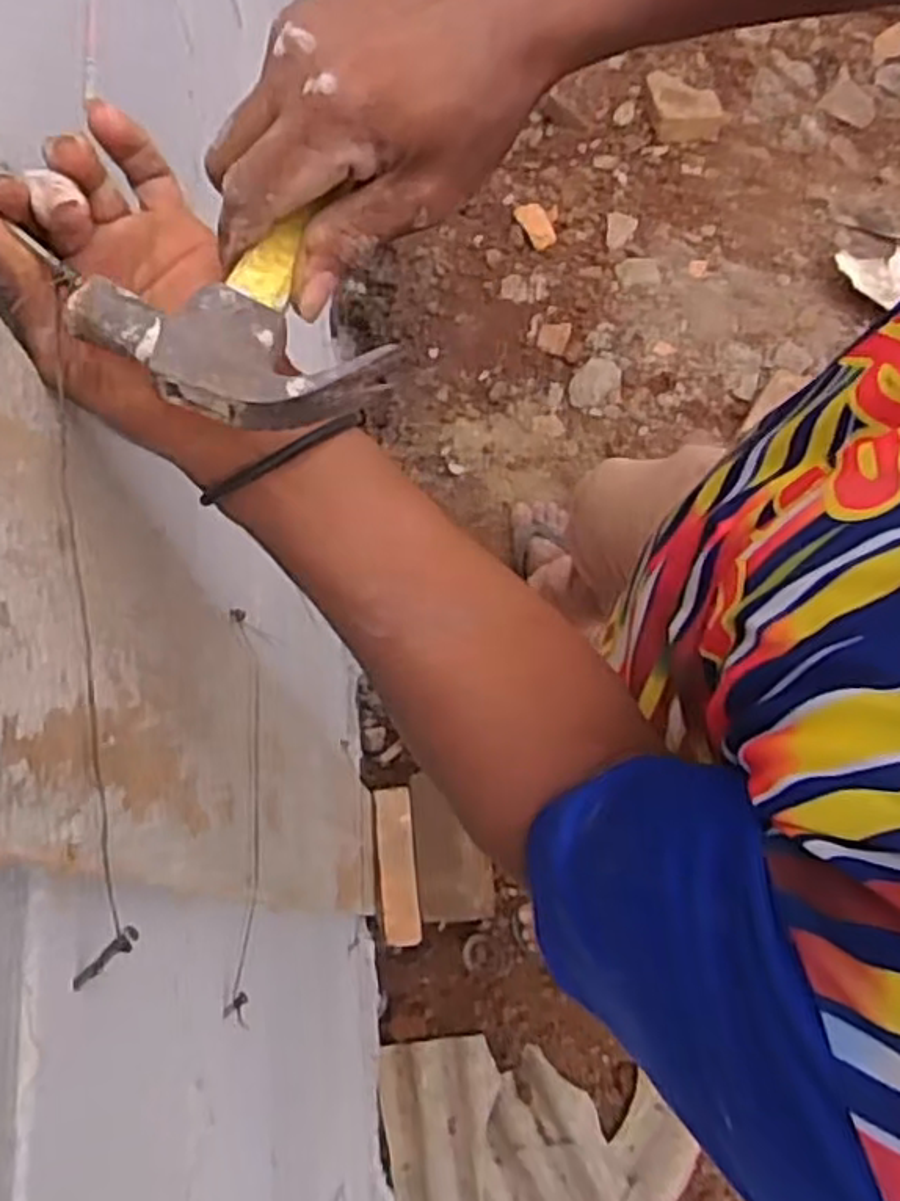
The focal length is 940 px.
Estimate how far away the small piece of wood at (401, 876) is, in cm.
134.0
